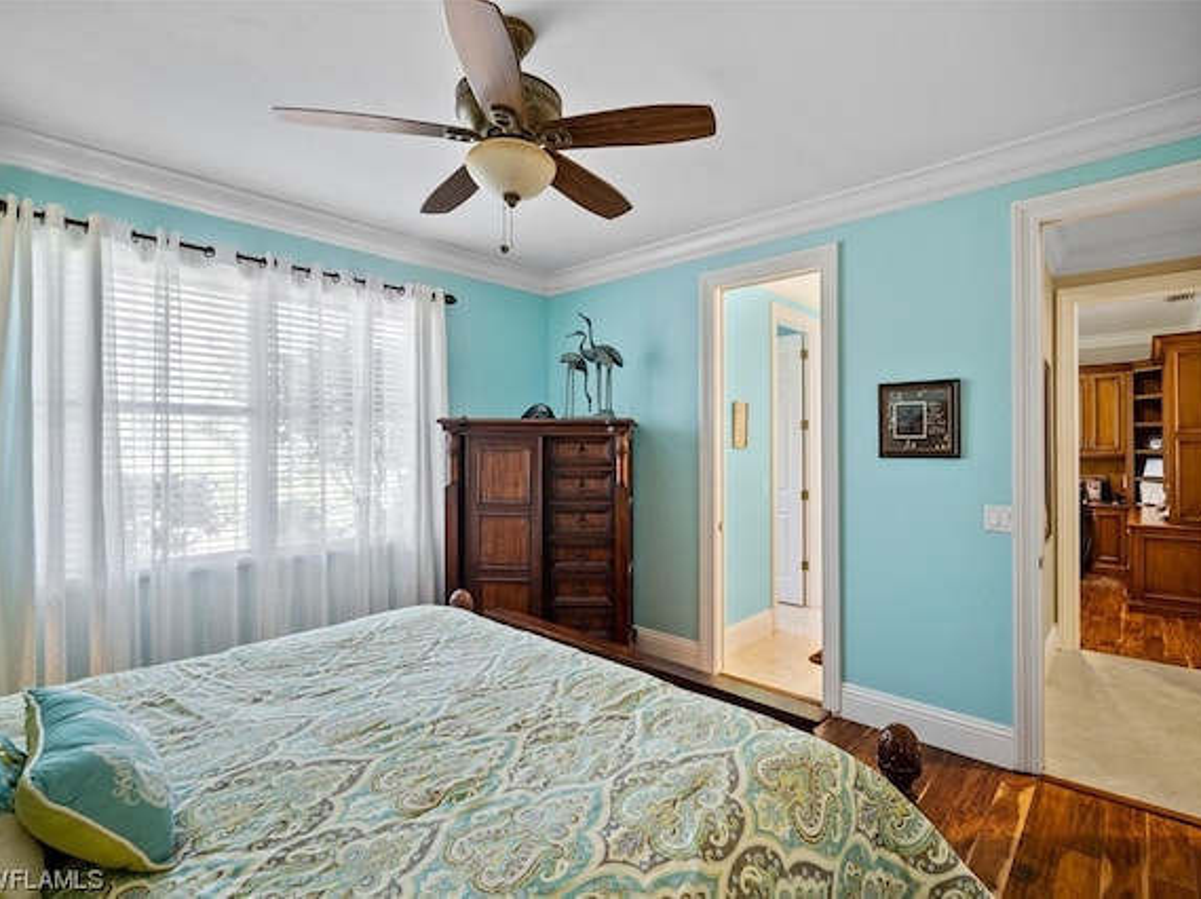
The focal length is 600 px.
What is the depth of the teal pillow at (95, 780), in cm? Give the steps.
Endpoints: (97, 695), (98, 866)
True size ~ 26.4 cm
Apparent size = sqrt((98 - 97)**2 + (866 - 695)**2) = 171 px
Depth = focal length * true size / apparent size = 600 * 26.4 / 171 = 92.6 cm
